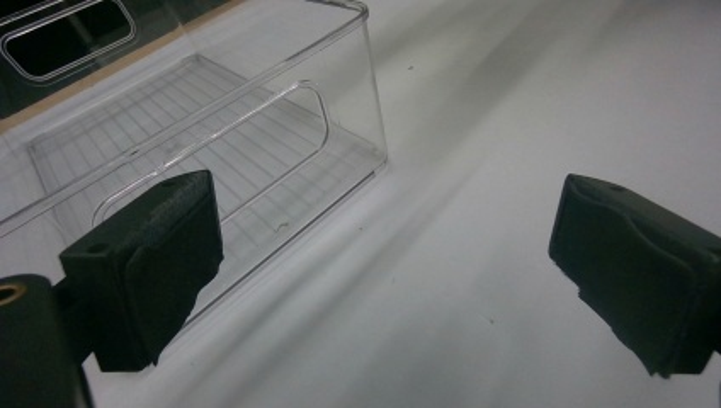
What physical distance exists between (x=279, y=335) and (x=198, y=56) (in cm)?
29.3

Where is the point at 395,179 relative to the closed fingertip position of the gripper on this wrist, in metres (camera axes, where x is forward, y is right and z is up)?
(0.082, 0.013, 0.008)

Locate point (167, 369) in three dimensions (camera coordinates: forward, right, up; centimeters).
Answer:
(14.3, -7.6, -6.5)

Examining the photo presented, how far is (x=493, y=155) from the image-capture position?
18.7 cm

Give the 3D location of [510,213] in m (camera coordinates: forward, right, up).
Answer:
(0.162, 0.066, -0.004)

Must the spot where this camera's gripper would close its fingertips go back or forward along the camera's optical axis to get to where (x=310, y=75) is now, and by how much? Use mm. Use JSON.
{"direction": "forward", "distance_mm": 24}

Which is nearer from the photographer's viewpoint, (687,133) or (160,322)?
(160,322)

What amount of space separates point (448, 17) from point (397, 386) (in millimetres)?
281

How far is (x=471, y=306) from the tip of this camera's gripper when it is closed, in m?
0.064

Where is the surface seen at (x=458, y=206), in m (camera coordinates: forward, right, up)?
(0.170, 0.045, -0.001)

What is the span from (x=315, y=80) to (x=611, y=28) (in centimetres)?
22.4

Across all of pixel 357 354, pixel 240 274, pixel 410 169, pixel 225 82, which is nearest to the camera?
pixel 357 354

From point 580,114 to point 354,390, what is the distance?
17.6 cm

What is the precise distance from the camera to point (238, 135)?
23.9 cm

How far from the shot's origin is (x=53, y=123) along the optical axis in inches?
12.05

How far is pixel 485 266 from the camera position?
0.148 metres

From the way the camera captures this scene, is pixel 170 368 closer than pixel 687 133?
Yes

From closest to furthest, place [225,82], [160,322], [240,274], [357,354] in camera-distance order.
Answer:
1. [160,322]
2. [357,354]
3. [240,274]
4. [225,82]

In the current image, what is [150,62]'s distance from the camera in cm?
35.2

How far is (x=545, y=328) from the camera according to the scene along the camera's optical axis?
12.7cm

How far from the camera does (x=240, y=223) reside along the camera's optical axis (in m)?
0.188

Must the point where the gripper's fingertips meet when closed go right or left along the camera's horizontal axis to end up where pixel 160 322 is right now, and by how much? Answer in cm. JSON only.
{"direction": "left", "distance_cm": 4.1}

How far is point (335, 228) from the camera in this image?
0.577ft

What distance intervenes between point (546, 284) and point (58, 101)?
1.326 ft

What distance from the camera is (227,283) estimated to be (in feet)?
0.541

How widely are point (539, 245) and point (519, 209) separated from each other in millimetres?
20

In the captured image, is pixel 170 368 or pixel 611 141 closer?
pixel 170 368
